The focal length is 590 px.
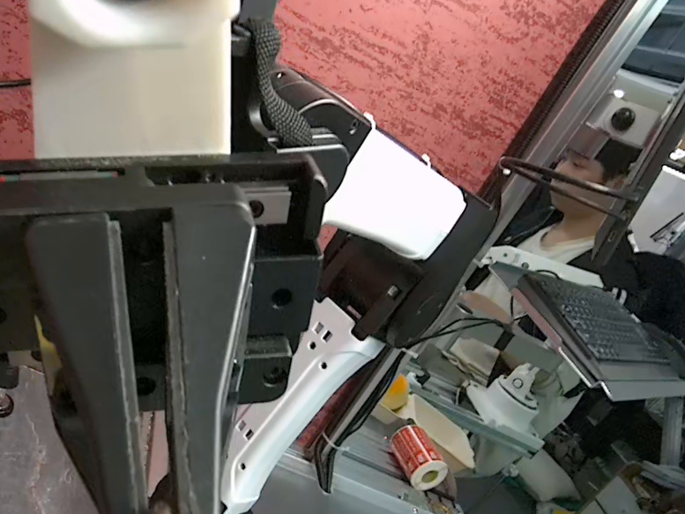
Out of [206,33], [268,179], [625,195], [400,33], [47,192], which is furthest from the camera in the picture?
[400,33]

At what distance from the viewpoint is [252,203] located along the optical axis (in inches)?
6.34

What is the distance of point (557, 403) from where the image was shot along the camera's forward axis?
1.485m

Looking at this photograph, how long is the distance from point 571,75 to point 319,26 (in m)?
0.296

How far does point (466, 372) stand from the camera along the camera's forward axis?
1530 millimetres

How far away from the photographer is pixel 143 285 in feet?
0.472

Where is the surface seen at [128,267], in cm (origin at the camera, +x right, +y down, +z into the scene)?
(-5.3, 0.2, 13.9)

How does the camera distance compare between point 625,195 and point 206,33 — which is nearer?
point 206,33

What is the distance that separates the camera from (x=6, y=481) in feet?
1.805

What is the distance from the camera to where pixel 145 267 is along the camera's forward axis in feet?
0.460

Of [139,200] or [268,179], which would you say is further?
[268,179]

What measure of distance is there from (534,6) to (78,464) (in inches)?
29.00

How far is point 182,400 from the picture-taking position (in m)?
0.112

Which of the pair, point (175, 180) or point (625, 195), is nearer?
point (175, 180)

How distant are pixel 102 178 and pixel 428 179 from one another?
0.308 m

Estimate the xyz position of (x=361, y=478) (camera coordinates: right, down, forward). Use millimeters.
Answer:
(25, 334, 957)

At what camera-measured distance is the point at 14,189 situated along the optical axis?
13.1 cm

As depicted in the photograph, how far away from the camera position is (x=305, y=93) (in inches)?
10.91

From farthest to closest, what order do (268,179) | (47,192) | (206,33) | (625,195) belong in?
(625,195) > (268,179) > (47,192) > (206,33)

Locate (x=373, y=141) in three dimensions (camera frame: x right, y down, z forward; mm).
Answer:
(13, -58, 350)

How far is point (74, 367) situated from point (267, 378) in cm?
7.8

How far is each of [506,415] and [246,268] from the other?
54.26 inches

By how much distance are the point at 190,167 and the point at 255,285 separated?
3.7 centimetres
